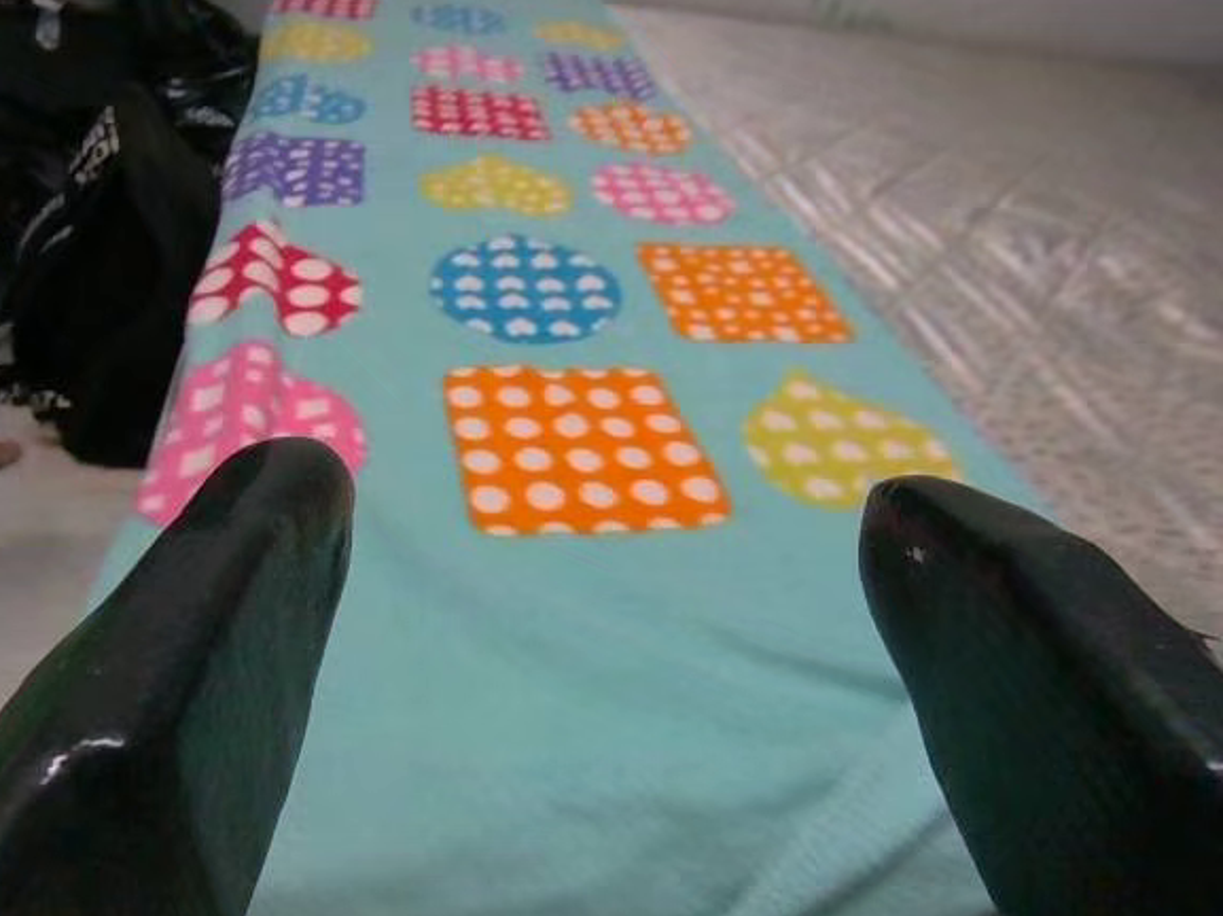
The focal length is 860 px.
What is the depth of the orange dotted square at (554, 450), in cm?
48.9
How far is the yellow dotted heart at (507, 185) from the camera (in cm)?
74.1
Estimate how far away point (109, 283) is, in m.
0.885
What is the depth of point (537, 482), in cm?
44.7
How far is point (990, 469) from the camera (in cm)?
51.4
